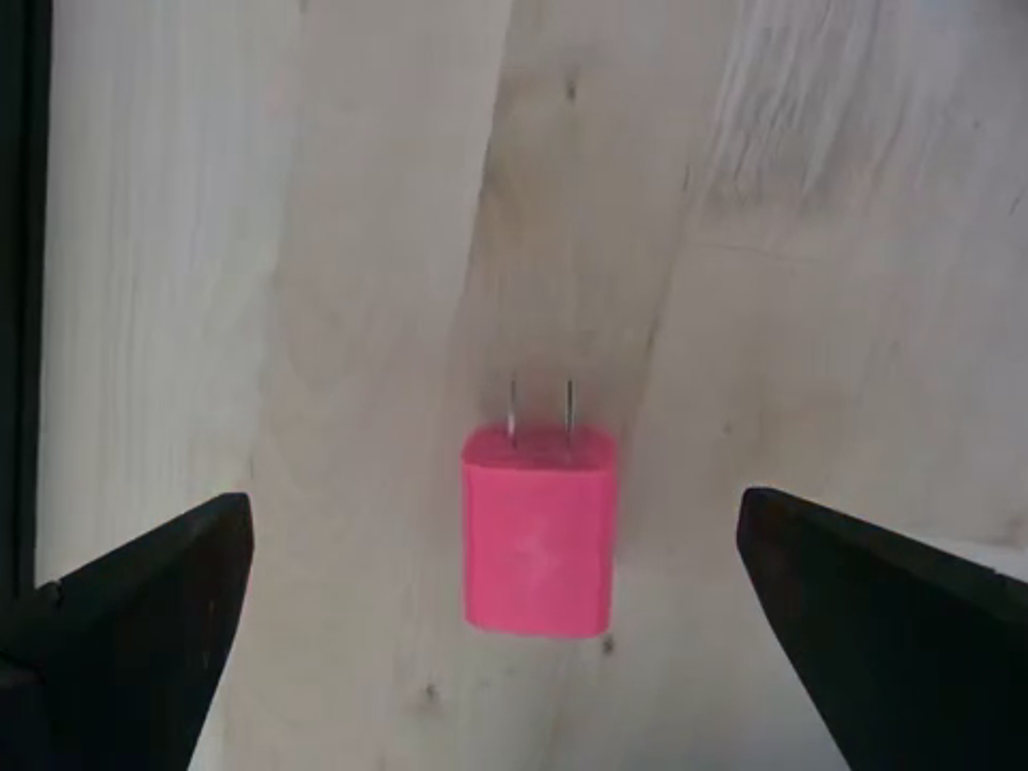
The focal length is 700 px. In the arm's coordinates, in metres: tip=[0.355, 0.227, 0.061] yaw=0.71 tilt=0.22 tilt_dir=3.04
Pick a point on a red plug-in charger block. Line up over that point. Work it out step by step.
Red plug-in charger block: pixel (540, 482)
Going straight down, the gripper lands at: (507, 443)
Error right in the picture ≈ 0.008 m
Error up in the picture ≈ -0.006 m
Picture right, in the arm's axes = (cos(yaw), sin(yaw)) = (cos(0.71), sin(0.71)) = (0.758, 0.652)
Picture up, in the arm's axes = (-sin(yaw), cos(yaw)) = (-0.652, 0.758)
Move = error right × picture right + error up × picture up = 0.008 × (0.758, 0.652) + (-0.006) × (-0.652, 0.758) = (0.010, 0.001) m
Goal = tip + move = (0.355, 0.227) + (0.010, 0.001) = (0.365, 0.228) m
Length of the move = √(0.010² + 0.001²) = 0.010 m
Already lined up (within 0.02 m)? 0.010 < 0.02, so yes
